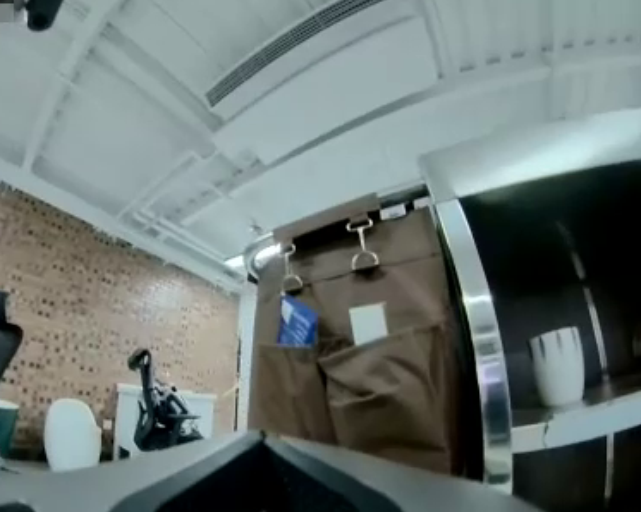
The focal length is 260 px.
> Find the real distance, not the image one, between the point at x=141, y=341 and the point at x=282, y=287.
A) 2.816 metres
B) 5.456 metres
A)
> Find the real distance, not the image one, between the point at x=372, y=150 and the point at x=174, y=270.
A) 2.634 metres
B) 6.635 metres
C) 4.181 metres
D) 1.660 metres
A)
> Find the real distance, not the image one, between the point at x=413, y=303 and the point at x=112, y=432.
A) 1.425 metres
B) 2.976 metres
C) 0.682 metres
B)
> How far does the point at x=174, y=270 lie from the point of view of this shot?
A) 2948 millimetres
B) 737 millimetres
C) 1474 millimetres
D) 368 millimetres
A)
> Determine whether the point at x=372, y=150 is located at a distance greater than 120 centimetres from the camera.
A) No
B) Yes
B)
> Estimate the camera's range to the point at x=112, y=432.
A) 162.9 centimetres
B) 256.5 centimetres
A)
